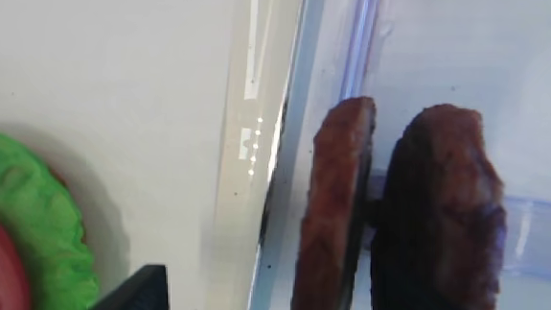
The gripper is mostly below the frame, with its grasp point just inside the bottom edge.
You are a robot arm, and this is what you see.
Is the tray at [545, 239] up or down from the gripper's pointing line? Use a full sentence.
For pointing at the tray at [545, 239], the required vertical shift in the end effector's frame is down.
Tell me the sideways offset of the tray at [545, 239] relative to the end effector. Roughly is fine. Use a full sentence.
I need to move sideways to line up with the tray at [545, 239], and the move is 5 inches right.
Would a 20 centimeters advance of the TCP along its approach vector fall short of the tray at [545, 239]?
No
